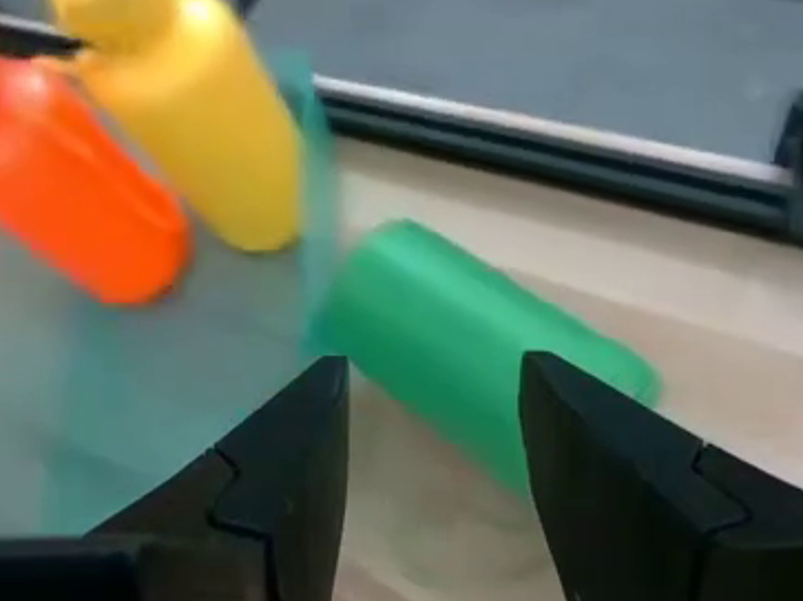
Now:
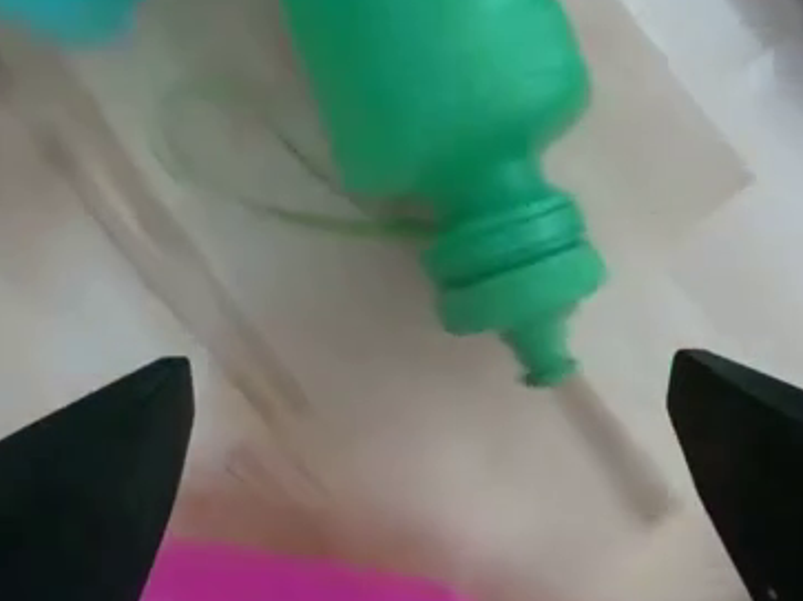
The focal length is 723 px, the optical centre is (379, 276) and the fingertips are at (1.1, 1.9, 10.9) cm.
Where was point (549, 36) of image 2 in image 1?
[578, 339]
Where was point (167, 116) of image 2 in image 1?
[397, 542]
